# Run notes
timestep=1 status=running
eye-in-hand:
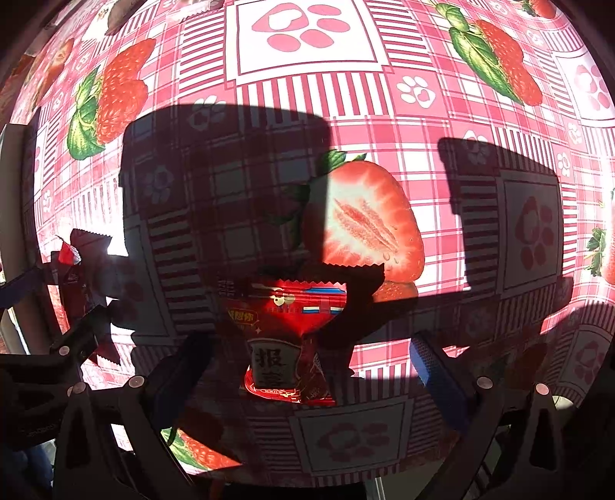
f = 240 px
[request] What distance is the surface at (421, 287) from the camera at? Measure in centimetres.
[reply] 8.8cm
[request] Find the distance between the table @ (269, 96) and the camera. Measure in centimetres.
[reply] 7.1cm
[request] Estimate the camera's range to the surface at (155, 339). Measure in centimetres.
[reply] 9.4cm
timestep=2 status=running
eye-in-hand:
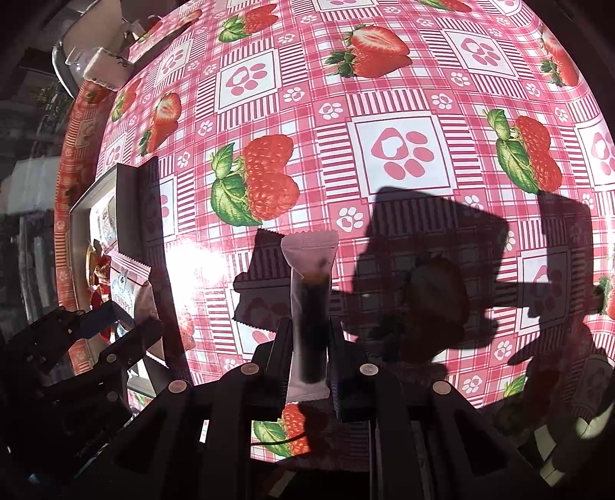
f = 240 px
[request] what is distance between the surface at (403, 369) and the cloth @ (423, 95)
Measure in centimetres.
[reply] 24.3cm
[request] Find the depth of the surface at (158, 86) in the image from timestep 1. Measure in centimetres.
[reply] 6.8cm
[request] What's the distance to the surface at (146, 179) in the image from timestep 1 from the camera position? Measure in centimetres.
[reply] 7.7cm
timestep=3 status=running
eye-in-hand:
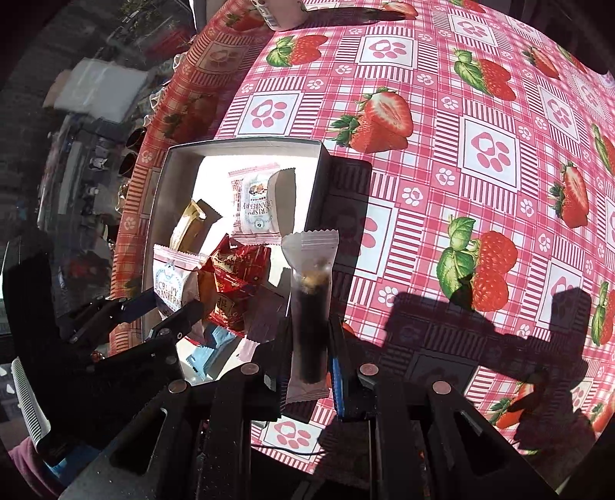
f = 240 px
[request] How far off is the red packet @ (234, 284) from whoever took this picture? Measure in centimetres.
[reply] 22.0cm
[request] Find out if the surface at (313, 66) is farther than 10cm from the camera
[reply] Yes
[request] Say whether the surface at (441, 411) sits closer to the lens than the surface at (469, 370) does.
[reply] Yes
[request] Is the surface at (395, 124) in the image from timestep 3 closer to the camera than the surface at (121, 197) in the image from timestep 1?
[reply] No
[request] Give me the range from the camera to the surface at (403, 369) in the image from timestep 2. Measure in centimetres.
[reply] 18.0cm
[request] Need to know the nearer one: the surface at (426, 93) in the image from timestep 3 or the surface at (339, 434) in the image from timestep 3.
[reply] The surface at (426, 93) in the image from timestep 3
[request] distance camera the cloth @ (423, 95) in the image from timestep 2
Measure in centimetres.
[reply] 15.5cm
